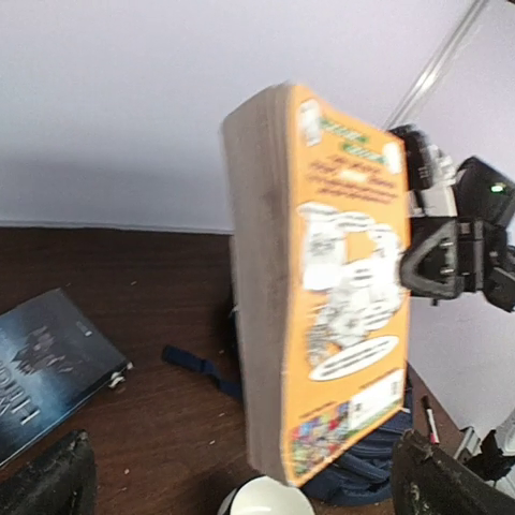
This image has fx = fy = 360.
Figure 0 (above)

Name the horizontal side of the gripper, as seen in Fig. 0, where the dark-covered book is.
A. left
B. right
A.

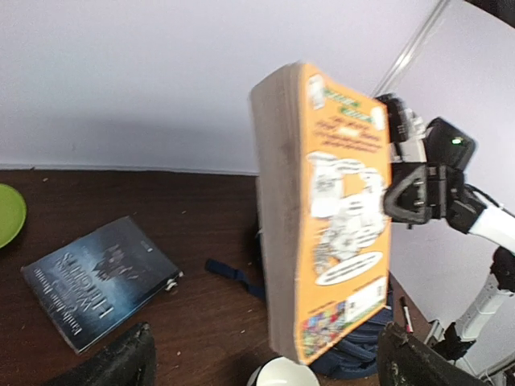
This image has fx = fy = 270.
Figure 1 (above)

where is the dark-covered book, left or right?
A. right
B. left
B.

